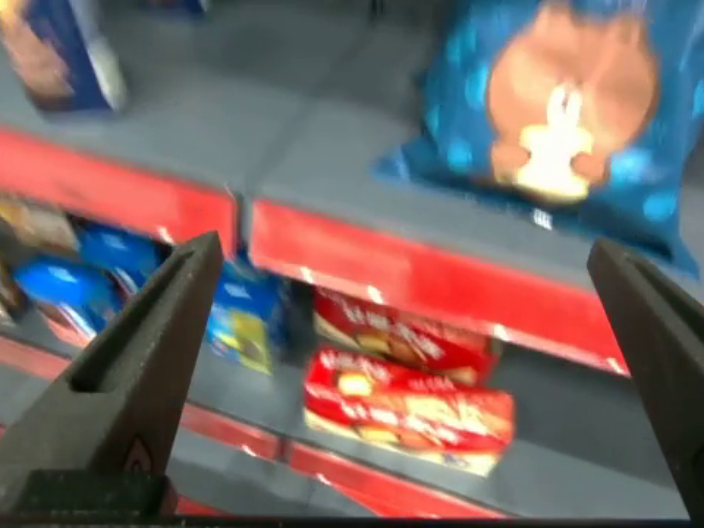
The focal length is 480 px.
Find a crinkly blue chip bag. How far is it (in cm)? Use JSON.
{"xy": [574, 82], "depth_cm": 25.5}
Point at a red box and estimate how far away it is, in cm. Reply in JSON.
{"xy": [385, 404], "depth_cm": 53.4}
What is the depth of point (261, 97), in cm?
37.6
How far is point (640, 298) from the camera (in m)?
0.098
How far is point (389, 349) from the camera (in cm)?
64.9
